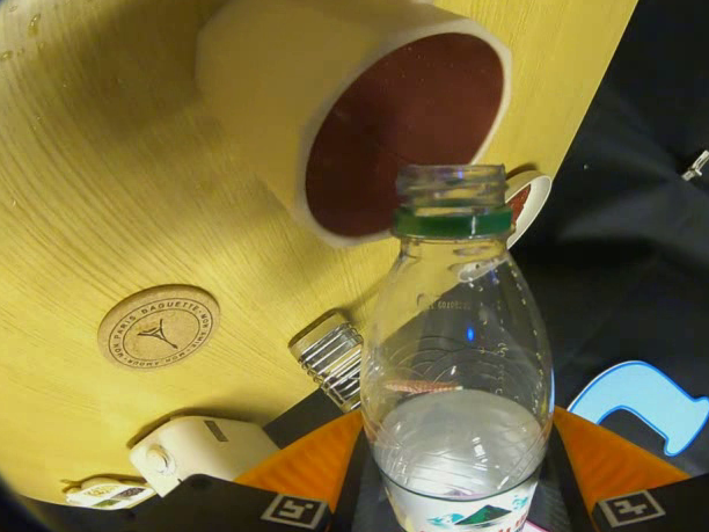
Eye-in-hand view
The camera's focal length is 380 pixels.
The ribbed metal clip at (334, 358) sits 379 mm from the camera.
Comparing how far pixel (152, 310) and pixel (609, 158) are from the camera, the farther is pixel (609, 158).
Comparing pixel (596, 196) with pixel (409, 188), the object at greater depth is pixel (596, 196).
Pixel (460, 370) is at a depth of 89 mm.
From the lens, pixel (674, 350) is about 542 mm away.
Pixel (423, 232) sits 90 mm from the camera.
